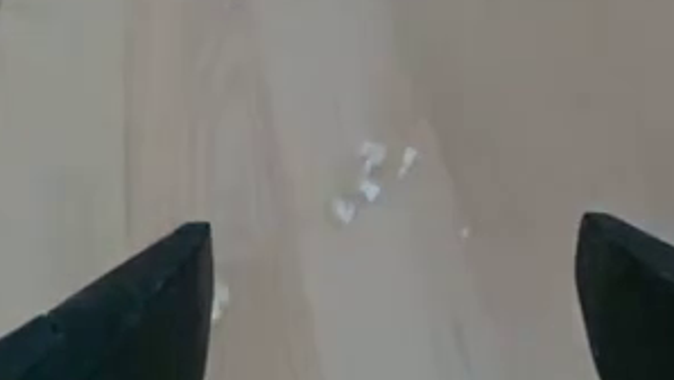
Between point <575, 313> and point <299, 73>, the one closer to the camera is point <575, 313>.
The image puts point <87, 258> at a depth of 20.1 centimetres.
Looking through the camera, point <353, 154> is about 21.9 centimetres away.
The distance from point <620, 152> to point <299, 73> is 10.1 centimetres.
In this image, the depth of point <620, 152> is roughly 22.0 centimetres.
